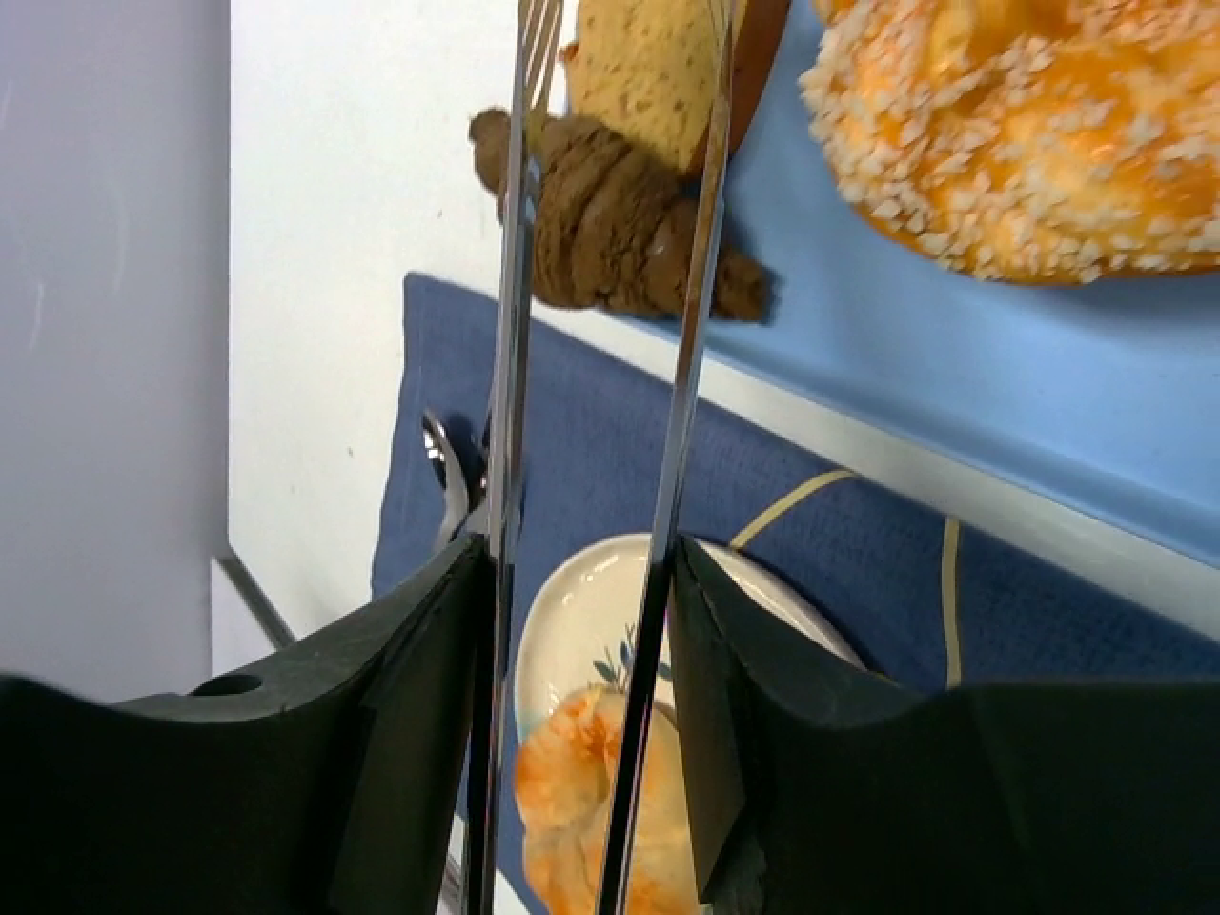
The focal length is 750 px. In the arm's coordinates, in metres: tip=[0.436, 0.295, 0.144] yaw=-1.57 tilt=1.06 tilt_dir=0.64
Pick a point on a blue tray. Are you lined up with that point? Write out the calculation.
Blue tray: at (1077, 395)
Where the gripper would land, going straight down: (869, 496)
Error right in the image ≈ 0.055 m
Error up in the image ≈ 0.031 m
Image right, in the arm's axes = (cos(yaw), sin(yaw)) = (cos(-1.57), sin(-1.57)) = (0.001, -1.000)
Image up, in the arm's axes = (-sin(yaw), cos(yaw)) = (1.000, 0.001)
Move = error right × image right + error up × image up = 0.055 × (0.001, -1.000) + 0.031 × (1.000, 0.001) = (0.031, -0.055) m
Target = tip + move = (0.436, 0.295) + (0.031, -0.055) = (0.467, 0.240) m
Distance to move = √(0.031² + (-0.055)²) = 0.063 m
Lined up (within 0.02 m)? 0.063 ≥ 0.02, so no
